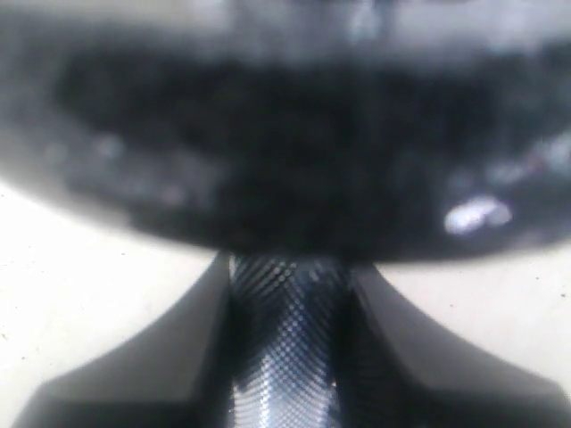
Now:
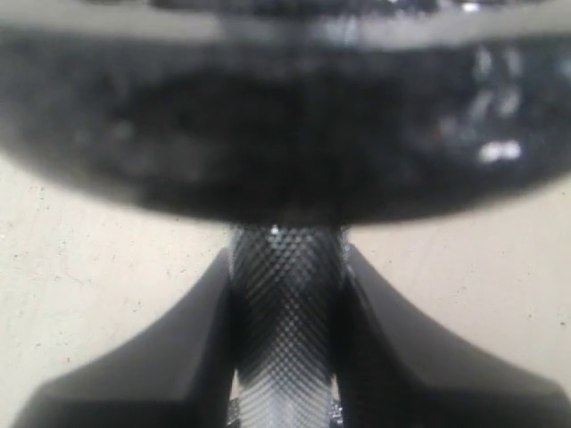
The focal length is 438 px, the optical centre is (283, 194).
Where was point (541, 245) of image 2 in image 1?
out of view
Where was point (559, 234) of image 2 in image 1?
out of view
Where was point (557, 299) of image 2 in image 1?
out of view
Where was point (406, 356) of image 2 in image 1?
on the gripper
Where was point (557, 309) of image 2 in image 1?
out of view
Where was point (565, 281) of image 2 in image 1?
out of view
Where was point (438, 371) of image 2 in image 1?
on the gripper
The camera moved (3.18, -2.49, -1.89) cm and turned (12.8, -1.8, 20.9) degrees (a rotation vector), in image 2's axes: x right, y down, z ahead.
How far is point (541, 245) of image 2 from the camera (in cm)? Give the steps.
In image 1: out of view, so can't triangulate
Depth by eye ≈ 23.8 cm
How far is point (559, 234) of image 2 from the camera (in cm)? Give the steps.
In image 1: out of view, so can't triangulate
Depth by eye ≈ 23.9 cm
